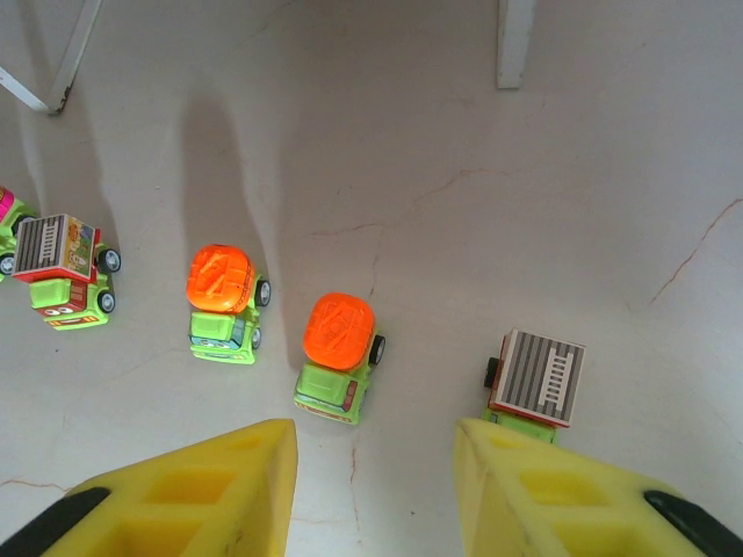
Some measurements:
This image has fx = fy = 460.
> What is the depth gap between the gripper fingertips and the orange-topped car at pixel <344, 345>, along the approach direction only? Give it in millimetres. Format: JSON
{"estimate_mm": 77}
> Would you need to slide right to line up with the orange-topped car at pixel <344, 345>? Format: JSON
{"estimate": false}
